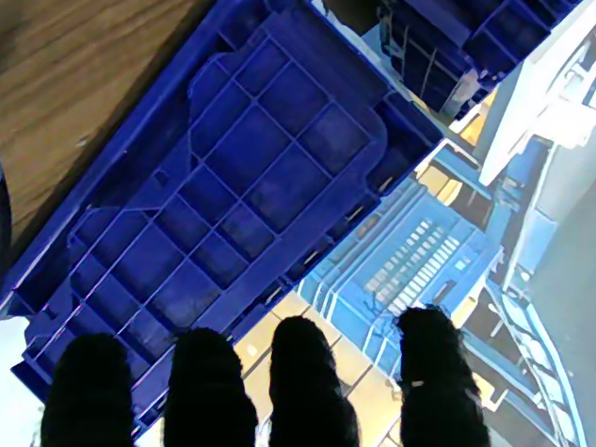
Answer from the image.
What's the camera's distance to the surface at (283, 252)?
Approx. 11.0 in
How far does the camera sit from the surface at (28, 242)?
Approx. 13.6 in
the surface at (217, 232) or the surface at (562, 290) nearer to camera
The surface at (217, 232)
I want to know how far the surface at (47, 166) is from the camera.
Approx. 11.4 in
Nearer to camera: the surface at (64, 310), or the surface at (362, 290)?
The surface at (64, 310)
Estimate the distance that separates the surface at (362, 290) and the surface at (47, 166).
Approx. 13.4 in
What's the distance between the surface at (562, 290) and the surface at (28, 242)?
Approx. 20.2 in
